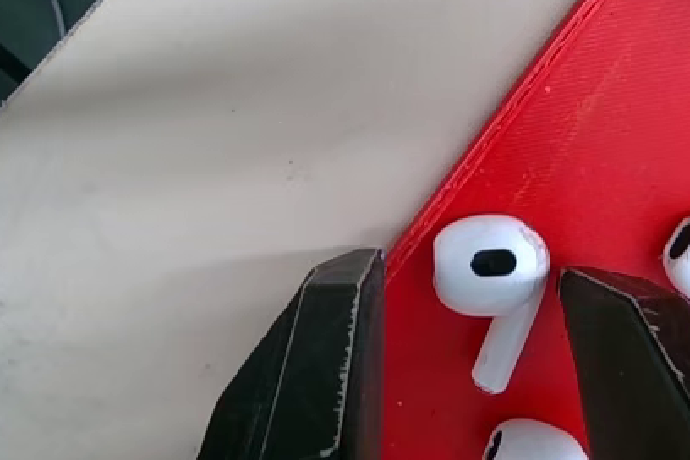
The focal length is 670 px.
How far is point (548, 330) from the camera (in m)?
0.114
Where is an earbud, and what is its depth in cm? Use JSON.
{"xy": [492, 262], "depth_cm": 10.0}
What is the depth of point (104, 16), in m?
0.092
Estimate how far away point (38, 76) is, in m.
0.094
